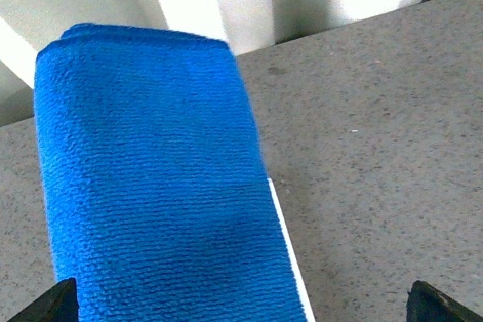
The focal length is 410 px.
Which way, and how far, should the hand shift sideways to be centered on the bright blue fluffy towel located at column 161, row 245? -> Left by 2.4 cm
Need depth of the bright blue fluffy towel from the camera. -> About 15.9 cm
